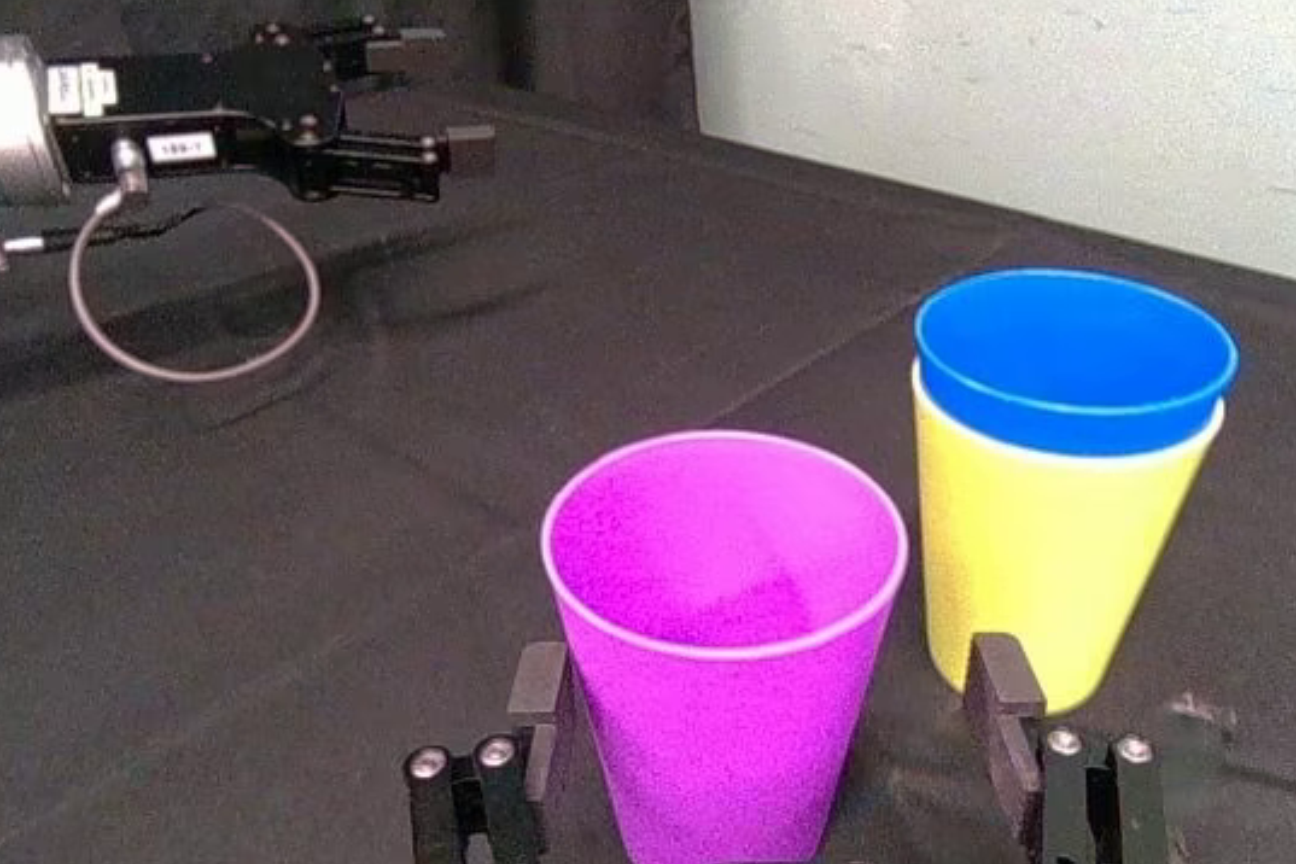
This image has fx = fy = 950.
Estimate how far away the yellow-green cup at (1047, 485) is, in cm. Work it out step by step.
Actual size ≈ 5.5 cm
Opposite edges: (915, 450), (1176, 520)
Apparent size = √((1176 − 915)² + (520 − 450)²) = 270 px
Depth = focal length × actual size ÷ apparent size = 950 × 5.5 ÷ 270 = 19.4 cm
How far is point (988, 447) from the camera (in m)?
0.187
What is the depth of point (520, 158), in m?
0.638
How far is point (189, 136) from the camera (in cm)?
33.8
